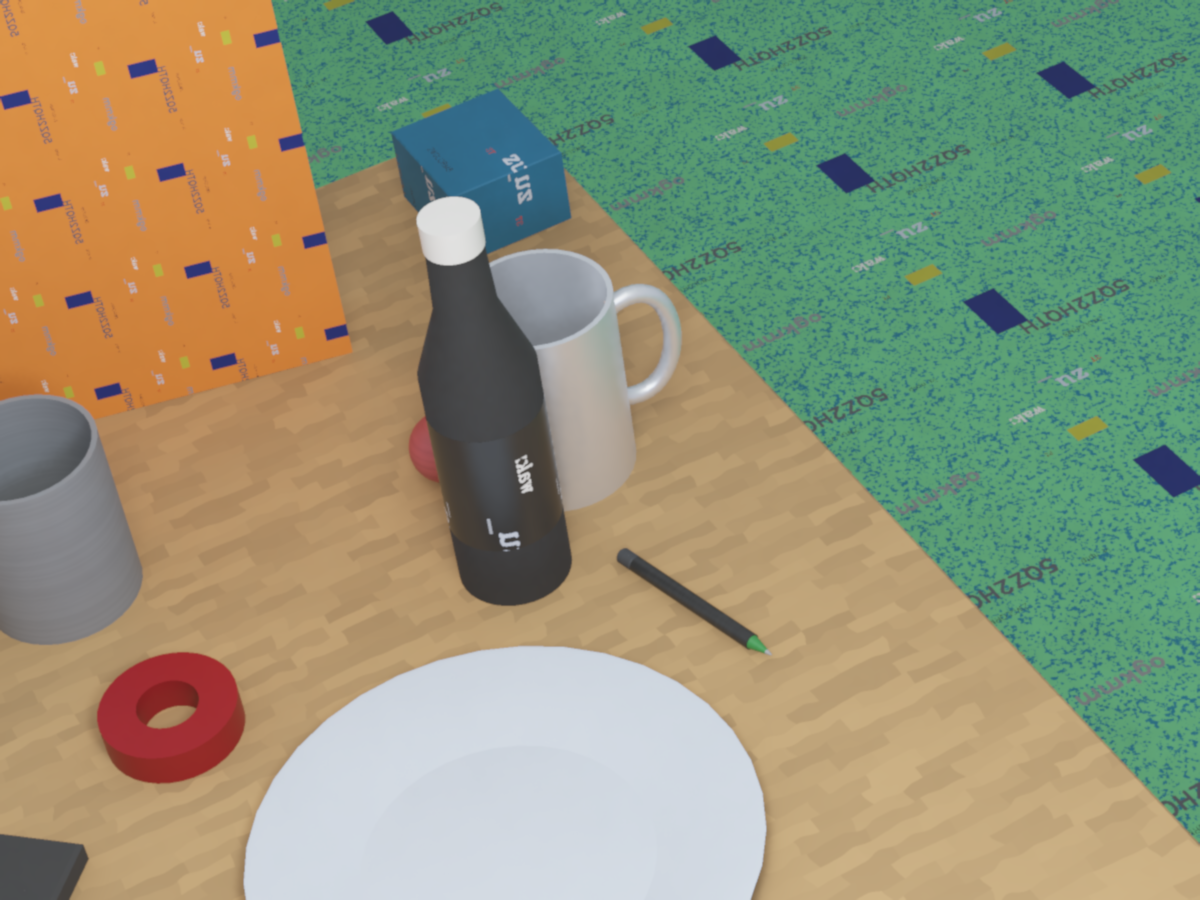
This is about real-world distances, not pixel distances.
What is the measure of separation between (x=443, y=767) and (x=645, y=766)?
0.328 feet

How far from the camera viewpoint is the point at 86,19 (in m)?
1.373

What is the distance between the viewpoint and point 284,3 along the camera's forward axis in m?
3.193

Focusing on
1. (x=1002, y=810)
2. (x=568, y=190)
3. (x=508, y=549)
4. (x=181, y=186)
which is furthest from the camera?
(x=568, y=190)

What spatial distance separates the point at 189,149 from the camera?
4.720 ft

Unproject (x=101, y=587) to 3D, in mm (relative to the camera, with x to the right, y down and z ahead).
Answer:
(-259, 72, 1396)

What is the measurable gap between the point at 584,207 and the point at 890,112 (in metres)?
1.314

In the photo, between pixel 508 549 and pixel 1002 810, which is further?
pixel 508 549

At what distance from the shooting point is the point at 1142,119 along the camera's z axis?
2828 mm

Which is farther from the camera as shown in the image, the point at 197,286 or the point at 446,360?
the point at 197,286

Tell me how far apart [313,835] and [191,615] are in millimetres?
185

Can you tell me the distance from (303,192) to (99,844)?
38.4cm

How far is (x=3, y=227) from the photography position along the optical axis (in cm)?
144.0

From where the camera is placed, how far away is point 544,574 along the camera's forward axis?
1381 mm

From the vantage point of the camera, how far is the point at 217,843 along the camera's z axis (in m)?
1.292

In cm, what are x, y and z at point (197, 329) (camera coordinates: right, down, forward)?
(-22.7, -6.8, 151.6)

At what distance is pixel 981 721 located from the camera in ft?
4.243
